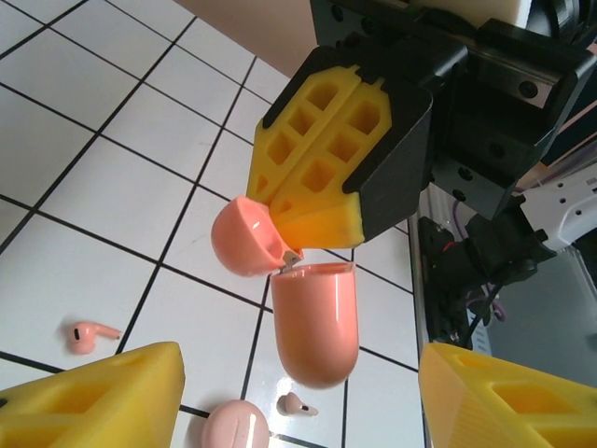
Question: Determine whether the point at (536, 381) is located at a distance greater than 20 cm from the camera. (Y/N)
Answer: N

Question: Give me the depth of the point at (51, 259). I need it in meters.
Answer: 0.267

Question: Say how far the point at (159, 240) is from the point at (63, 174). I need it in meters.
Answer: 0.094

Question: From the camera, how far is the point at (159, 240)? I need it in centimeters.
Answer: 32.1

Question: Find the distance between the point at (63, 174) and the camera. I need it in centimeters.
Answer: 30.5

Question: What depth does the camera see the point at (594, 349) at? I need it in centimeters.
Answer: 68.2

